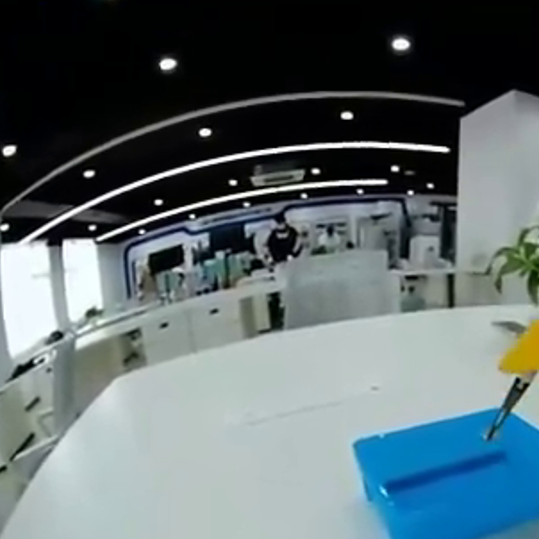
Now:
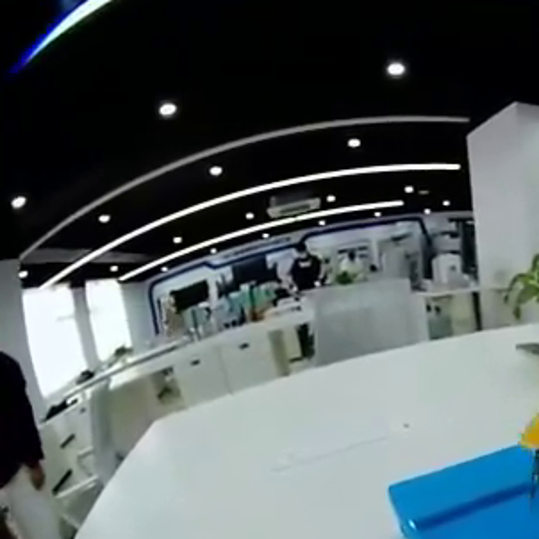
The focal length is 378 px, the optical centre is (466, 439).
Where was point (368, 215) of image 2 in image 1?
[350, 191]
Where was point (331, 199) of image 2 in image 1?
[315, 171]
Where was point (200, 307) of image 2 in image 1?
[174, 272]
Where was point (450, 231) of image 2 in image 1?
[431, 214]
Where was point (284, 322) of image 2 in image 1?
[257, 290]
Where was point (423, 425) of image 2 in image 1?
[393, 389]
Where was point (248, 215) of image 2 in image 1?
[232, 181]
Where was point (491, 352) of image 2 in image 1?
[465, 327]
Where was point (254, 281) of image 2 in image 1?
[230, 249]
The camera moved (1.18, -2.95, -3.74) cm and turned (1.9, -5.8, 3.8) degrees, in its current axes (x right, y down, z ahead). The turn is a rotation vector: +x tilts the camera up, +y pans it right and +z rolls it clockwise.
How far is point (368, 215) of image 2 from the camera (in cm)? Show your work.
Match in image 1: (350, 191)
Lens distortion: too large to triangulate
Depth by eye: about 457.4 cm
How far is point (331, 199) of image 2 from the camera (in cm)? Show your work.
Match in image 1: (315, 171)
Lens distortion: too large to triangulate
Depth by eye: about 421.4 cm
